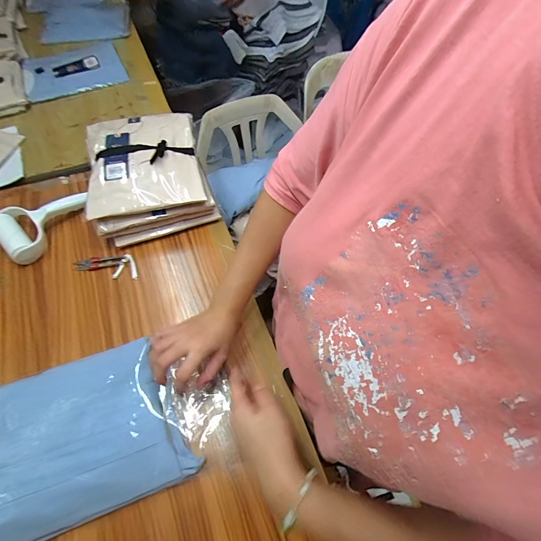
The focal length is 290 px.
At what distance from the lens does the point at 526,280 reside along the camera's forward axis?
0.136 meters

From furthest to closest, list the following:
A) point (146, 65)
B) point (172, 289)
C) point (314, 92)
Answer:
point (314, 92), point (146, 65), point (172, 289)

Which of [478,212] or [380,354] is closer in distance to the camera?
[478,212]

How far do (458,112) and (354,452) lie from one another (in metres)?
0.228

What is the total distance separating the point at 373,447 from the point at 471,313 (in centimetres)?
10.8

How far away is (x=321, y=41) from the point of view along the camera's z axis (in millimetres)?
1828

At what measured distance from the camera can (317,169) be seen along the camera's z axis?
1.025 ft

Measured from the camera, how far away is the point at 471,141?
150 millimetres

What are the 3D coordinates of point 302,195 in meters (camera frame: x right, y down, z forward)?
(0.040, -0.095, 0.365)

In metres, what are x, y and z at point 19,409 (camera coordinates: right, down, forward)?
(-0.347, 0.191, 0.403)

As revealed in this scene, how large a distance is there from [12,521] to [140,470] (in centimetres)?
14.5

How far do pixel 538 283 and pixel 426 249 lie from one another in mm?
54

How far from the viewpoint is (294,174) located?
356 millimetres

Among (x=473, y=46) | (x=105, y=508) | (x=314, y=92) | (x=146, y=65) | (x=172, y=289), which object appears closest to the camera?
(x=473, y=46)

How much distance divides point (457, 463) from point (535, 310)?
90 mm

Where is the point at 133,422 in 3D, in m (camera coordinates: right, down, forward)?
(-0.184, 0.205, 0.392)

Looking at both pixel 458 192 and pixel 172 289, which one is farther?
pixel 172 289

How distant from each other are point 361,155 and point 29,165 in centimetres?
74.1

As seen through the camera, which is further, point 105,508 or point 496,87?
point 105,508

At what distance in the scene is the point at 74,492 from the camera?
0.359 meters

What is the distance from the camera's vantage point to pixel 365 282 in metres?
0.210

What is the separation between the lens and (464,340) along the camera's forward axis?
157mm

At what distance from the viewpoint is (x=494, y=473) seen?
0.474ft
